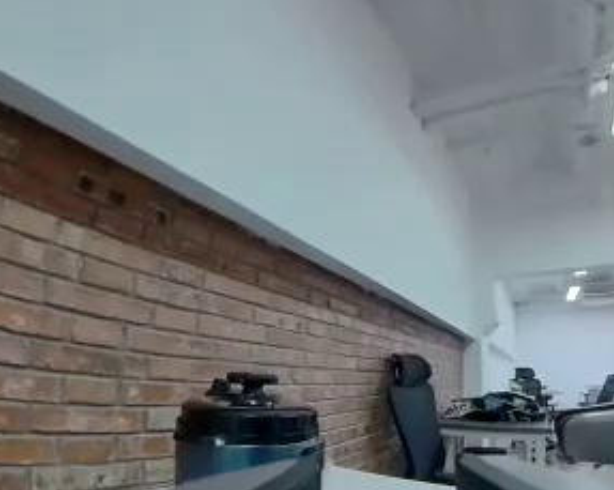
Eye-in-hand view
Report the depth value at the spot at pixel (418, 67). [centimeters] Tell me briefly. The depth at the spot at pixel (418, 67) is 219 centimeters.
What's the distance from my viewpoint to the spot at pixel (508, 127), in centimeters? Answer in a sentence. In camera coordinates, the spot at pixel (508, 127) has a depth of 244 centimeters.
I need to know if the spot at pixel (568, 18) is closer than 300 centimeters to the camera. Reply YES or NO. YES
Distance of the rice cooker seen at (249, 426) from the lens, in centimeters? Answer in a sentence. The distance between the camera and the rice cooker seen at (249, 426) comes out to 45 centimeters.
